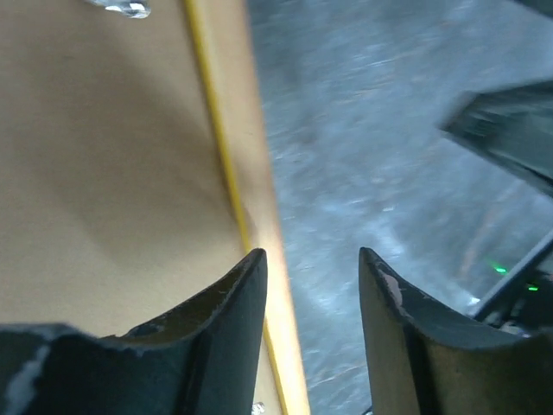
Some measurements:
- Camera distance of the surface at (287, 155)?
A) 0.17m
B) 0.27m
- A
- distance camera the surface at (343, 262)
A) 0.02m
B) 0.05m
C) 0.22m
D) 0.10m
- C
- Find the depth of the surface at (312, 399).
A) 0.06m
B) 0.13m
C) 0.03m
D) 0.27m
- D
